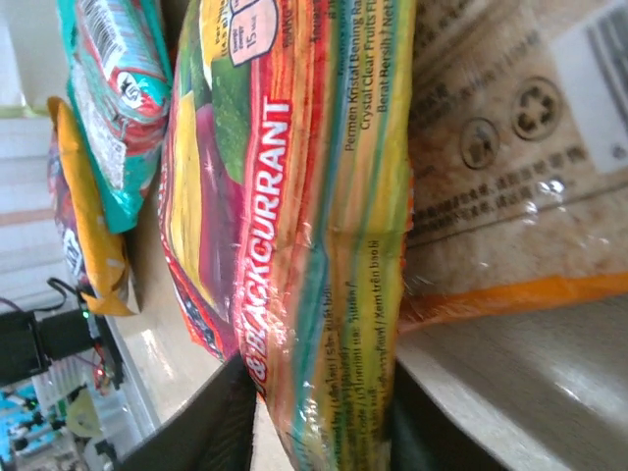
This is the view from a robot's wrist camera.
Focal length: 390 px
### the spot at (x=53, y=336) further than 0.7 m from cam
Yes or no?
no

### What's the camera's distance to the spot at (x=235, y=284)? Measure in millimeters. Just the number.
71

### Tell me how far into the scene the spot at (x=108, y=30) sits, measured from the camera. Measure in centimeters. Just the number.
13.1

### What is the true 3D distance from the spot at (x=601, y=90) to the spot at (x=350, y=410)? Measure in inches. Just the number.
2.3

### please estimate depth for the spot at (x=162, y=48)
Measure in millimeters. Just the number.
130

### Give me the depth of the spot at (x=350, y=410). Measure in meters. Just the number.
0.067

